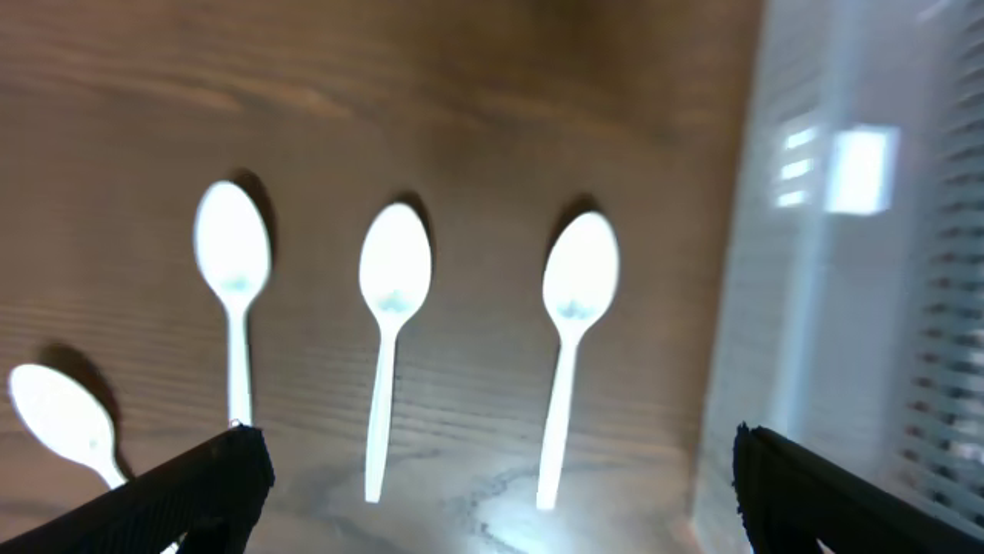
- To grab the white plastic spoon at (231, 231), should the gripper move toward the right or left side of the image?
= left
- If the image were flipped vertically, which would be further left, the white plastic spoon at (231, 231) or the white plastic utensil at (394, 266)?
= the white plastic spoon
